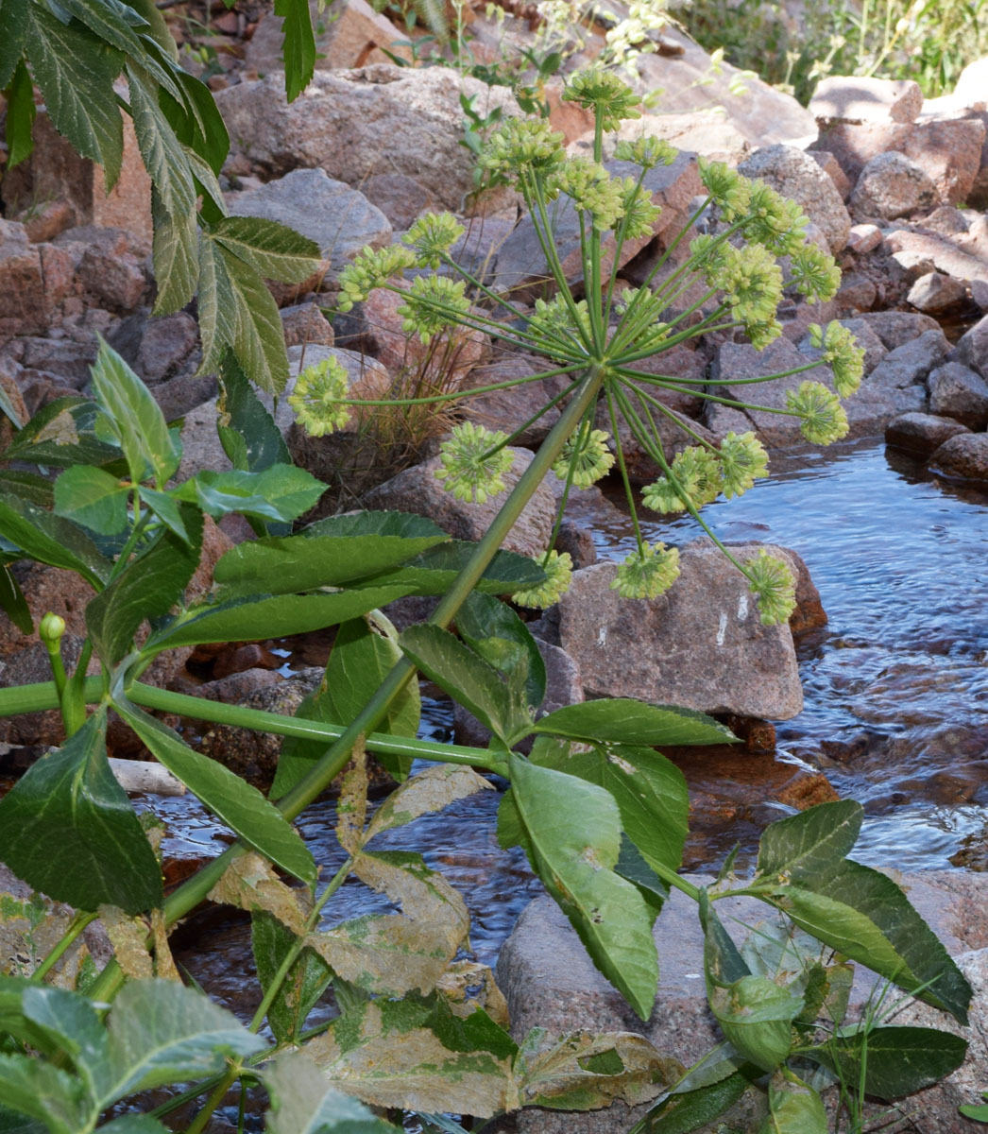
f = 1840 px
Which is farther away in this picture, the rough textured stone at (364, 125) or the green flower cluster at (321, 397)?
rough textured stone

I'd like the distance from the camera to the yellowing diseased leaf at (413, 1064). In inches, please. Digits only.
21.4

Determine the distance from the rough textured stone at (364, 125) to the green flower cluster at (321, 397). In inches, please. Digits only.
118.3

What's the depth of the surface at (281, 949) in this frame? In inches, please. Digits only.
22.8

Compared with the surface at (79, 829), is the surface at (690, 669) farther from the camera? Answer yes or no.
Yes

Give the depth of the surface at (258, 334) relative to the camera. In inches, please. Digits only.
28.4

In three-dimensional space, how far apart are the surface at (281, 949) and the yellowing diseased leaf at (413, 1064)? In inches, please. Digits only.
2.4

